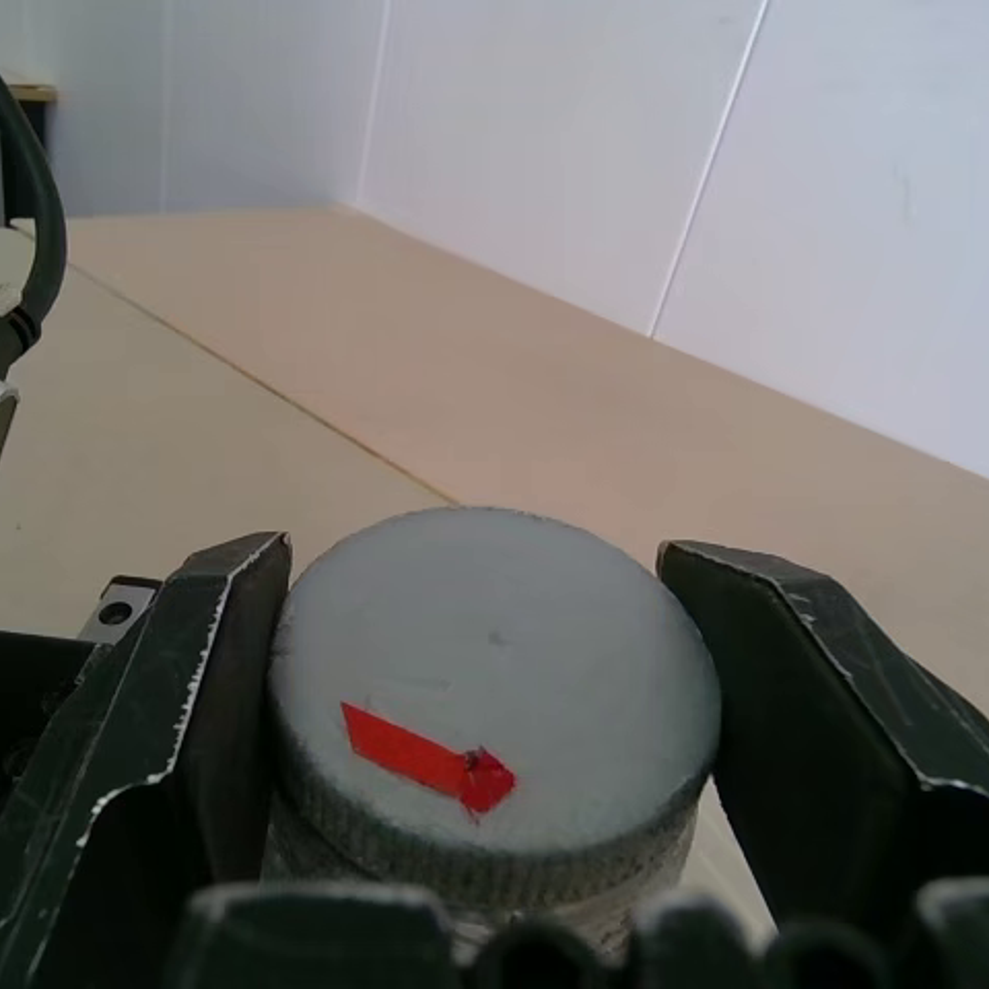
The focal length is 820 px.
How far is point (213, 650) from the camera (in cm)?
6.8
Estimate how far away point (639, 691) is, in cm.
7.9
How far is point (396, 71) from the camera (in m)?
0.892
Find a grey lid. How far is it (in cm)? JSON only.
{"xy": [493, 629], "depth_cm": 8.5}
